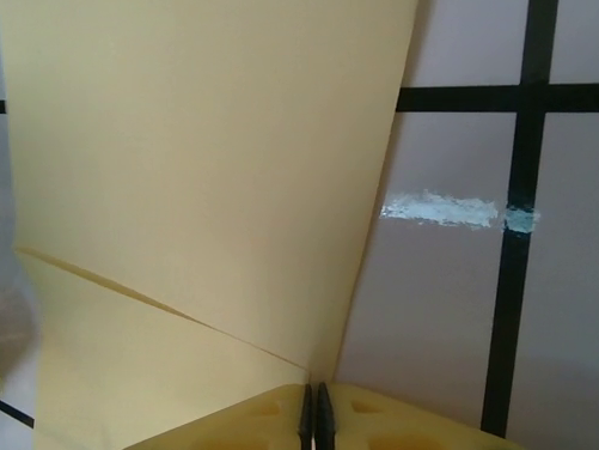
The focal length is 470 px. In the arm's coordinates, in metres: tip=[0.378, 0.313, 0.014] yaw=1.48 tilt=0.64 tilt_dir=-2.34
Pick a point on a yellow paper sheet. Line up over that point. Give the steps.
Yellow paper sheet: pixel (203, 89)
Where the gripper would land: (322, 403)
Offset right in the picture ≈ -0.025 m
Offset up in the picture ≈ 0.064 m
Picture right, in the arm's axes = (cos(yaw), sin(yaw)) = (cos(1.48), sin(1.48)) = (0.091, 0.996)
Picture up, in the arm's axes = (-sin(yaw), cos(yaw)) = (-0.996, 0.091)
Move = offset right × picture right + offset up × picture up = -0.025 × (0.091, 0.996) + 0.064 × (-0.996, 0.091) = (-0.066, -0.019) m
Target = tip + move = (0.378, 0.313) + (-0.066, -0.019) = (0.312, 0.294) m
Length of the move = √((-0.066)² + (-0.019)²) = 0.069 m
Lined up to begin with (within 0.02 m)? 0.069 ≥ 0.02, so no
